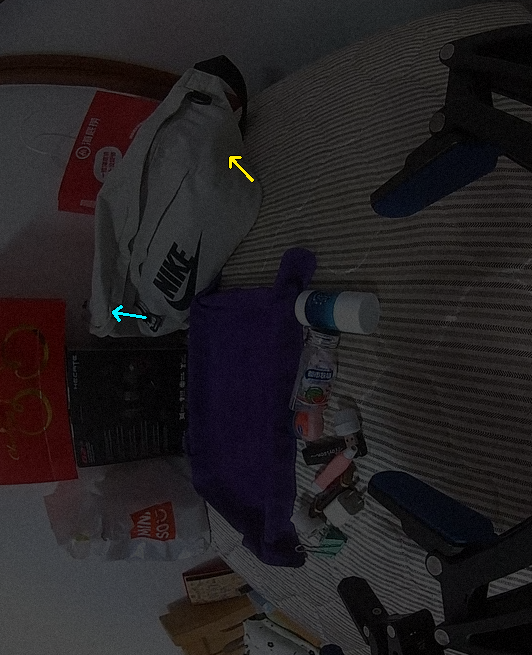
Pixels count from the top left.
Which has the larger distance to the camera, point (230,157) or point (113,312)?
point (113,312)
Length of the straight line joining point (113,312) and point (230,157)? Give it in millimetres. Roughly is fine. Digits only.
272
